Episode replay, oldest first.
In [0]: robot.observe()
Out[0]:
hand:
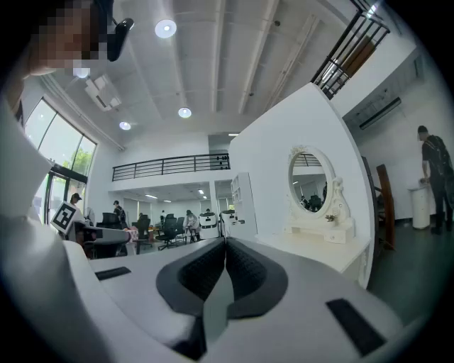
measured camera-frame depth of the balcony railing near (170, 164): 4.41 m
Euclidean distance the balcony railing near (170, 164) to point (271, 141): 4.32 m
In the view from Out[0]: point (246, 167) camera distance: 2.58 m
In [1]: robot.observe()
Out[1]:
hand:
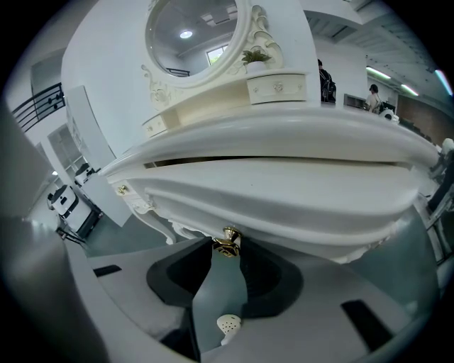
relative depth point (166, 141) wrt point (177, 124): -0.37 m
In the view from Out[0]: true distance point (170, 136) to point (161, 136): 0.58 m
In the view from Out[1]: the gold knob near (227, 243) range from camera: 0.10 m
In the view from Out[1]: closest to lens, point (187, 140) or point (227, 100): point (187, 140)
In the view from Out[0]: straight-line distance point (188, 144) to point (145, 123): 3.13 m
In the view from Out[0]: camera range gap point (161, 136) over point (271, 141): 3.40 m
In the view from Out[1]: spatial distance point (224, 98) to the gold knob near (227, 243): 0.47 m
